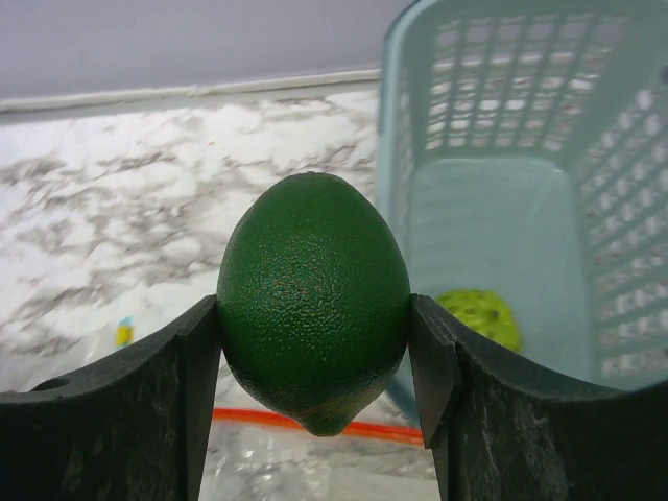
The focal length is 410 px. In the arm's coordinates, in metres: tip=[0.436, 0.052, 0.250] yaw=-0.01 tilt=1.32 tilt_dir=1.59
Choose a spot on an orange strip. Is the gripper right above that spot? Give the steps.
Orange strip: at (367, 430)
Where the gripper would land: (317, 302)
Error right in the picture ≈ 0.004 m
Error up in the picture ≈ -0.038 m
Picture right, in the arm's axes = (cos(yaw), sin(yaw)) = (cos(-0.01), sin(-0.01)) = (1.000, -0.010)
Picture up, in the arm's axes = (-sin(yaw), cos(yaw)) = (0.010, 1.000)
Move = error right × picture right + error up × picture up = 0.004 × (1.000, -0.010) + (-0.038) × (0.010, 1.000) = (0.004, -0.038) m
Goal = tip + move = (0.436, 0.052) + (0.004, -0.038) = (0.440, 0.014) m
Distance to move = √(0.004² + (-0.038)²) = 0.038 m
Lined up (within 0.02 m)? 0.038 ≥ 0.02, so no
